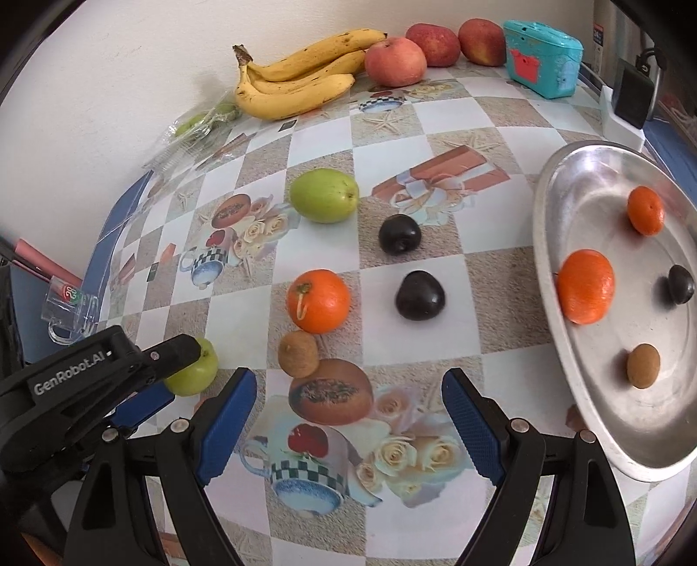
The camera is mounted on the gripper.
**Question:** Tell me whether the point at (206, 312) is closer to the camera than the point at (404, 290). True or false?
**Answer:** false

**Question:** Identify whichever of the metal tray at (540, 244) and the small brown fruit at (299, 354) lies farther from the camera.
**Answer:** small brown fruit

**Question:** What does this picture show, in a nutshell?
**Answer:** It shows a robot gripper above a patterned tabletop with assorted fruit and a metal tray.

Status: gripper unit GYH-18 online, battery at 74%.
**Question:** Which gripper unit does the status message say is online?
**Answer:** The gripper unit online is GYH-18.

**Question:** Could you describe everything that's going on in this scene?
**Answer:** A robotic gripper with dark arms and blue pads reaches over a table covered in a checkered cloth printed with cups, roses and starfish. Orange, green, dark and brown fruits are scattered on the cloth, and a few more sit in a shiny metal tray on the right. Bananas, reddish fruits and a small turquoise container are lined up at the back near the wall.

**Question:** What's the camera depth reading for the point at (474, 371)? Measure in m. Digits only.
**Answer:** 0.126

